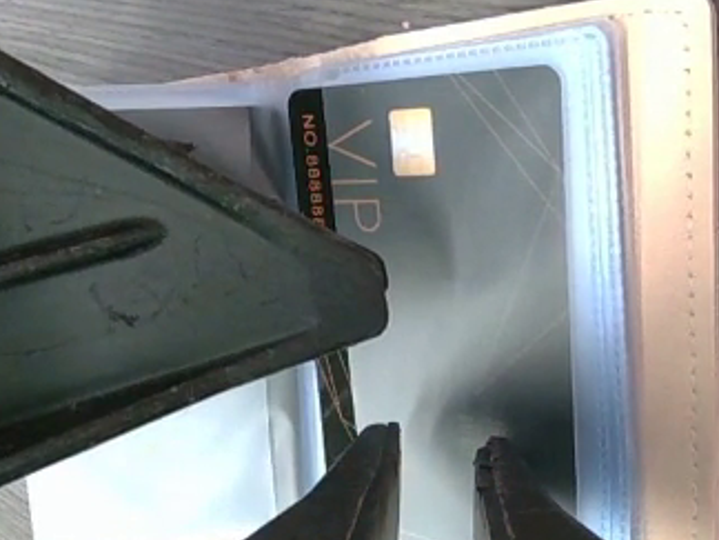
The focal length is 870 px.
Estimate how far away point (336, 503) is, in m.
0.11
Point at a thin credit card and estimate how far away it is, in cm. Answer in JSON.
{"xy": [438, 172], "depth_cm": 14.2}
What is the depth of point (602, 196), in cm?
13.0
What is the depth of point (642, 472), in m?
0.14
